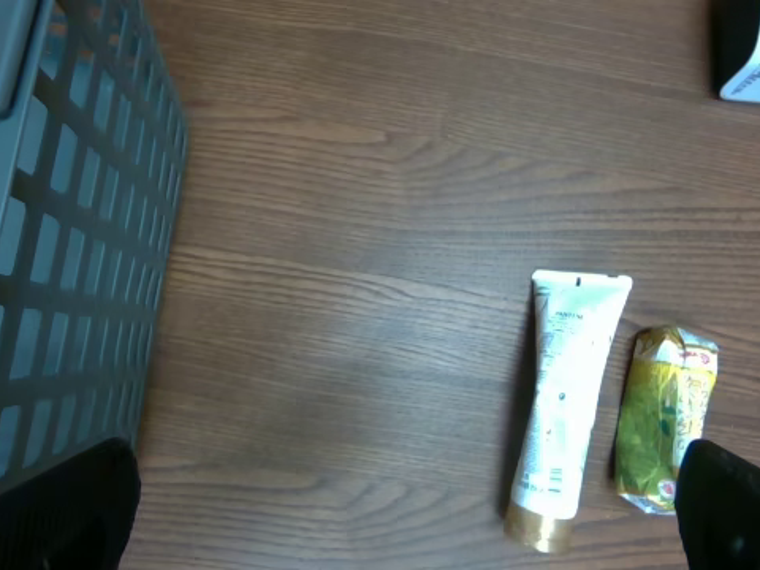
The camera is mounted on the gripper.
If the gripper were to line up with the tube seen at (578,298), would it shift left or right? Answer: Right, as far as I can tell.
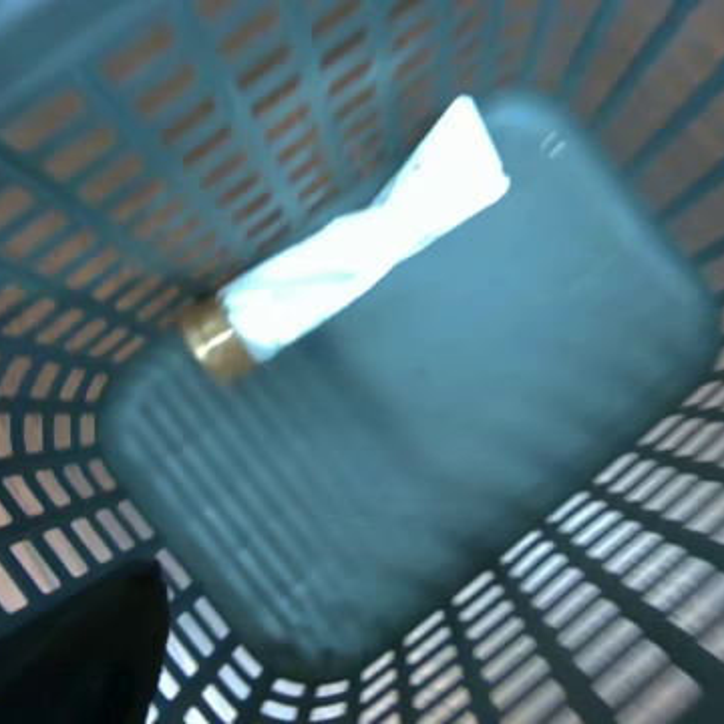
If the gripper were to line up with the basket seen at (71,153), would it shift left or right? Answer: Left, as far as I can tell.
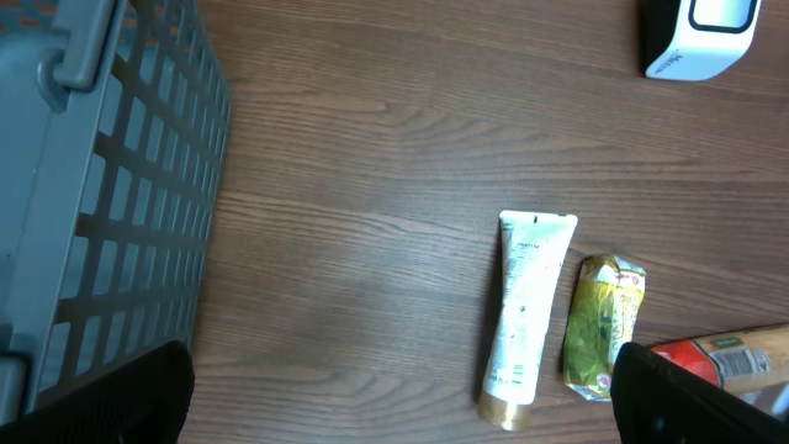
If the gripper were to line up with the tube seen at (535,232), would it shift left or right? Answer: Right, as far as I can tell.
